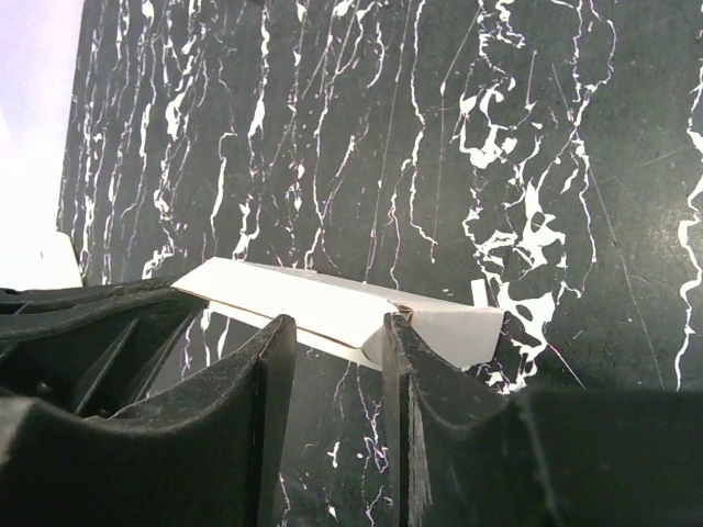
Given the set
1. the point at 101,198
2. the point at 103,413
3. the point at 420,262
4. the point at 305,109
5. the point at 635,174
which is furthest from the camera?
the point at 101,198

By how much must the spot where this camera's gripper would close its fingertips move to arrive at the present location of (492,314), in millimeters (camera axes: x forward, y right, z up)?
(70, 70, -4)

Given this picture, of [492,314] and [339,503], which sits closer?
[492,314]

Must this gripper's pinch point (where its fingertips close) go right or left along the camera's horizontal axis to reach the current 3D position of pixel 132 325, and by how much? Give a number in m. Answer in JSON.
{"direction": "left", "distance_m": 0.097}

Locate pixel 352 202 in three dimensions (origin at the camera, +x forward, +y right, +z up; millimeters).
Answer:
(294, 1, 37)

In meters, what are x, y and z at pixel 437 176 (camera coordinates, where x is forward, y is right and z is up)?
(0.257, 0.047, 0.047)

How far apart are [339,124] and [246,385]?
0.798ft

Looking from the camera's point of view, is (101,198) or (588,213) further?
(101,198)

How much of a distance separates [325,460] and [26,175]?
0.552 metres

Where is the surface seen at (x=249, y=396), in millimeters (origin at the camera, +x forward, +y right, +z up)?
(90, -19, -25)

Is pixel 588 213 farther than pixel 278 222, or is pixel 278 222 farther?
pixel 278 222

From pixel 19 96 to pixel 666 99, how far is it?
0.681 meters

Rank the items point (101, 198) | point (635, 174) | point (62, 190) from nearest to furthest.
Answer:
1. point (635, 174)
2. point (101, 198)
3. point (62, 190)

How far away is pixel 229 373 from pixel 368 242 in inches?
7.68

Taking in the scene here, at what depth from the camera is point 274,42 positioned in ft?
1.164

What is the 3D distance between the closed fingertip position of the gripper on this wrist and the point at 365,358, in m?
0.027

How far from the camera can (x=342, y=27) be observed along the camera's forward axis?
1.019ft

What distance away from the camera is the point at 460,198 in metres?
0.247

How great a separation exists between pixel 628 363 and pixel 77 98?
0.652 m

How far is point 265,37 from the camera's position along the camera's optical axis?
362 millimetres

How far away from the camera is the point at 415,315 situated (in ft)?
0.574

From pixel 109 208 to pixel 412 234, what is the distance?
0.385 meters

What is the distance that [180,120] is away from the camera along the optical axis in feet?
1.412

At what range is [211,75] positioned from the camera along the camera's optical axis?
0.405m

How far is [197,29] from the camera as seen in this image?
42.5 centimetres

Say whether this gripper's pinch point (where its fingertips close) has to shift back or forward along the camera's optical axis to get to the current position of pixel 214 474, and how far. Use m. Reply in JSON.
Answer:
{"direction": "back", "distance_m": 0.081}

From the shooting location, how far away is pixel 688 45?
0.187 metres
